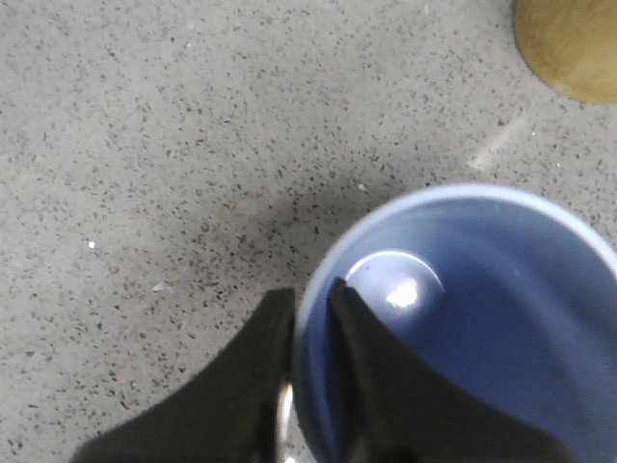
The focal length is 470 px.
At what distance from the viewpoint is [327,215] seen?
213mm

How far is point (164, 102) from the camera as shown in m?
0.22

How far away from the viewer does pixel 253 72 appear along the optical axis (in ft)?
0.73

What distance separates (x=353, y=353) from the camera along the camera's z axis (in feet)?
0.27

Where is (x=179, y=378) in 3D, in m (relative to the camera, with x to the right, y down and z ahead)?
(-0.055, 0.071, 0.201)

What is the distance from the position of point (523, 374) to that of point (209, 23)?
0.20 metres

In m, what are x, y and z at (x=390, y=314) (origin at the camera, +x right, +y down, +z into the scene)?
(0.032, 0.041, 0.186)

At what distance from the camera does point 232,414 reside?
65 mm

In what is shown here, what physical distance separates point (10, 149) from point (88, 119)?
0.04 meters

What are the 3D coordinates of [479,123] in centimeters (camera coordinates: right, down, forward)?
(7.9, -4.0, 22.0)

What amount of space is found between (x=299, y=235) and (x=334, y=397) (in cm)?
11.9

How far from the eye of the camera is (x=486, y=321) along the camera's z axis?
0.503ft

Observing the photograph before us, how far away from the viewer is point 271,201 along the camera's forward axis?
0.21 meters

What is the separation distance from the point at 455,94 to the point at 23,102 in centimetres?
20.1

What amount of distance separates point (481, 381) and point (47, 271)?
0.591 feet

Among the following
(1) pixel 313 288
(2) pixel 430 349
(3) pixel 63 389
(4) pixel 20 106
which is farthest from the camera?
(4) pixel 20 106

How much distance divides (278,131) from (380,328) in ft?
0.47

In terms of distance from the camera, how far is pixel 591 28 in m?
0.18

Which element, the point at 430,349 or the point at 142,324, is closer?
the point at 430,349

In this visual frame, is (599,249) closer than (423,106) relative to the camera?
Yes

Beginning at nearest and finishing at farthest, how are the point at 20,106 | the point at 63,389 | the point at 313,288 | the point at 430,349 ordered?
1. the point at 313,288
2. the point at 430,349
3. the point at 63,389
4. the point at 20,106

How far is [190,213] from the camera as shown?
213 millimetres

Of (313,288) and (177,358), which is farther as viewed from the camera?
(177,358)
